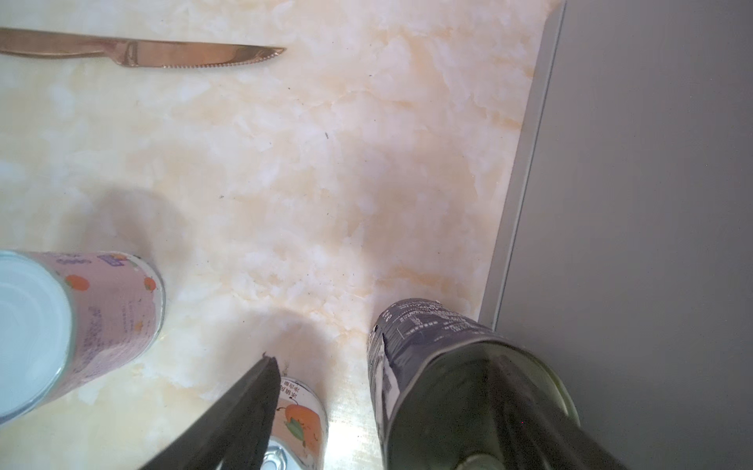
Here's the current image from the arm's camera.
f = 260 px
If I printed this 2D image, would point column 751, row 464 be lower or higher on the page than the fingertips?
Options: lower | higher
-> lower
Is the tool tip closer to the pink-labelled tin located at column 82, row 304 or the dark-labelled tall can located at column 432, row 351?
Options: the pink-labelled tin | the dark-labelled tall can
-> the dark-labelled tall can
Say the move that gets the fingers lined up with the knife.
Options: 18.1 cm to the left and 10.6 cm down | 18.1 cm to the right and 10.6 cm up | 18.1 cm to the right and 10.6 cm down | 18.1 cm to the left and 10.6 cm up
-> 18.1 cm to the left and 10.6 cm up
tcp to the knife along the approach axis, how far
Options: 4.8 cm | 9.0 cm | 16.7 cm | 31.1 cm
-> 16.7 cm
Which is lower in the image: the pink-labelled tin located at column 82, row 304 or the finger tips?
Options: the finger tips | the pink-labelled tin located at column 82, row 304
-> the finger tips
